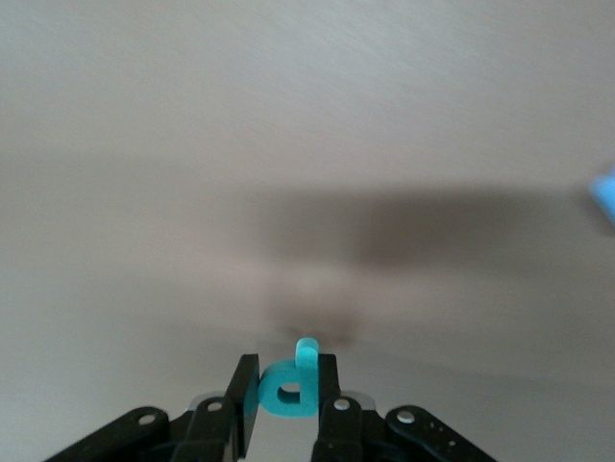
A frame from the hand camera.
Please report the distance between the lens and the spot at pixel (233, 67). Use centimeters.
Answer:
Estimated at 14cm.
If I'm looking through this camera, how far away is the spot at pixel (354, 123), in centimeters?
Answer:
I'd say 14cm.
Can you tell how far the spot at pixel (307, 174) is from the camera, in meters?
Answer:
0.15m.
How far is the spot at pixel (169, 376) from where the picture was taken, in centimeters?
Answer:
20cm.
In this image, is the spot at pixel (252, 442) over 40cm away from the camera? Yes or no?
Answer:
No.
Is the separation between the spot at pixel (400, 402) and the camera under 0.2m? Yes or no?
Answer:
Yes.
